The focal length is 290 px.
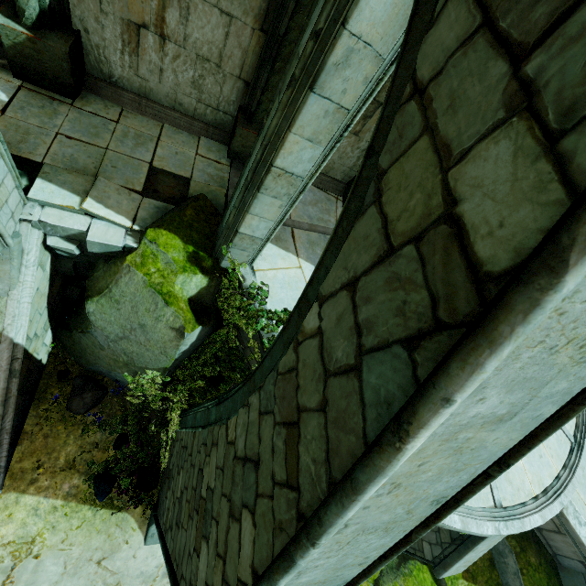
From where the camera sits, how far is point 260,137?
3949mm

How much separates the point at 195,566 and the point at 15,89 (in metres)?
8.10

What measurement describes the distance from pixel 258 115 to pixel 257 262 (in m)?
3.14

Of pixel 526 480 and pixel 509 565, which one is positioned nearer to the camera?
pixel 526 480

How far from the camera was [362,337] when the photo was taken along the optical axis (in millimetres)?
1318

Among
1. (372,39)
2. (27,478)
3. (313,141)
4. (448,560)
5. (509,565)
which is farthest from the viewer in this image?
(509,565)

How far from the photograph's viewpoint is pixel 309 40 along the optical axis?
268cm

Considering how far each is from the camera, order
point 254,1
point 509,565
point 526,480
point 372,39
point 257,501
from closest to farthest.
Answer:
1. point 257,501
2. point 372,39
3. point 254,1
4. point 526,480
5. point 509,565

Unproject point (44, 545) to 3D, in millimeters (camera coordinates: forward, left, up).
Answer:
(6082, 5160, -5236)

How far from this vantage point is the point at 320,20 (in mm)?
2533

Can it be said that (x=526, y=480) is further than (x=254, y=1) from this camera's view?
Yes

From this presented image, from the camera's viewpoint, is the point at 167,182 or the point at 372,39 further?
the point at 167,182

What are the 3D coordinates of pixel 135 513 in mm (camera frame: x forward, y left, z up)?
(6637, 3557, -4988)

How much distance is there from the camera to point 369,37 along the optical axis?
2529 millimetres

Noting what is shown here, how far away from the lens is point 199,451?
3.80 meters

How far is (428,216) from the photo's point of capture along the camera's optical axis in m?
1.09

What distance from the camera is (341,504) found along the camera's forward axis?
116 centimetres

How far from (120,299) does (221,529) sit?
4453 millimetres

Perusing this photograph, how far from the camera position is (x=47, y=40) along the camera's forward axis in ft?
16.5

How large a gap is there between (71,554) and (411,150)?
9.61m

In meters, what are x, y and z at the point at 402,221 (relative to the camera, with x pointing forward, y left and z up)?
(1.21, -0.45, 0.30)

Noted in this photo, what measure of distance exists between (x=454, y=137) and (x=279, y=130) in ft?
9.31

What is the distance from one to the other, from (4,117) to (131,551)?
9270 mm
